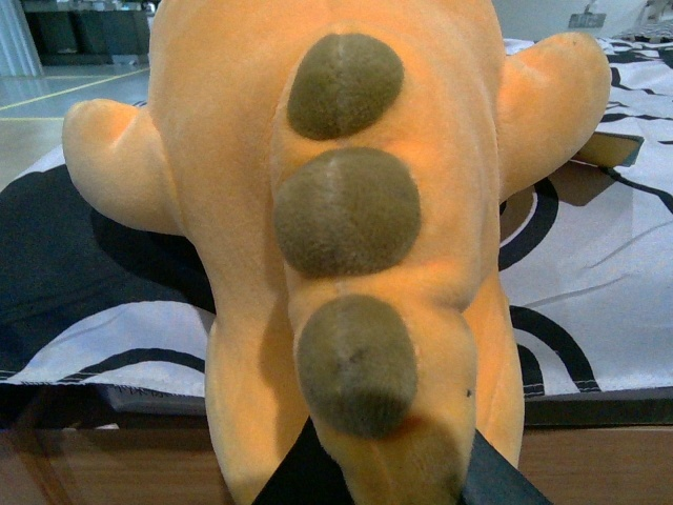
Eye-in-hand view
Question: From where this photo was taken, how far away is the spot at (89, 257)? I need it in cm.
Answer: 16.7 cm

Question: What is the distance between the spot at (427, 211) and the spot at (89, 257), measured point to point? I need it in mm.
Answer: 153 mm

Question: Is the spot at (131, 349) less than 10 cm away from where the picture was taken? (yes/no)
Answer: no

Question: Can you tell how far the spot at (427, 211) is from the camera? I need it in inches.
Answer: 2.5 in

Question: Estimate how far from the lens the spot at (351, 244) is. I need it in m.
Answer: 0.060 m

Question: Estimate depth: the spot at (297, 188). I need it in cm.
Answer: 6.2 cm

